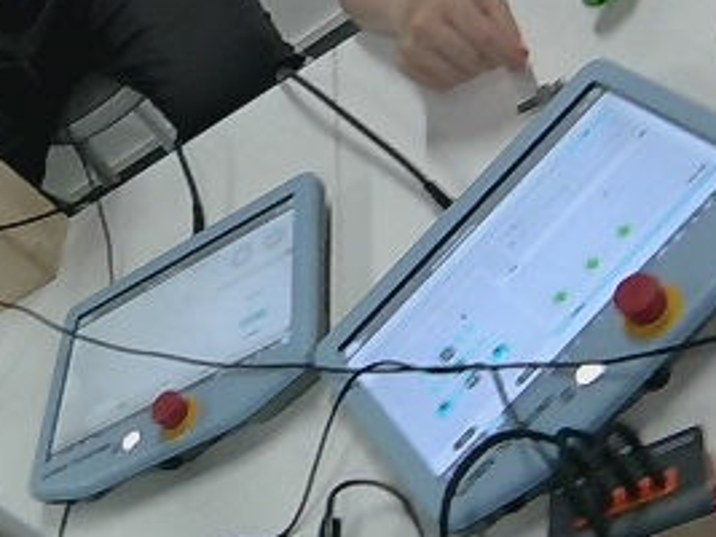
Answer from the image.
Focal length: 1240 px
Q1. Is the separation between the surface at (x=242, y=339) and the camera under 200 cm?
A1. Yes.

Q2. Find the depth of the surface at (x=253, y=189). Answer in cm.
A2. Approximately 114.4 cm.

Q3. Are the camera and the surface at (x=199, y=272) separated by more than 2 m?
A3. No.

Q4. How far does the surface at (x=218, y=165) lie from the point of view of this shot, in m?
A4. About 1.211 m.

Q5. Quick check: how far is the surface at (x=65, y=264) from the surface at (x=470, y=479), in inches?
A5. Roughly 26.2 in.

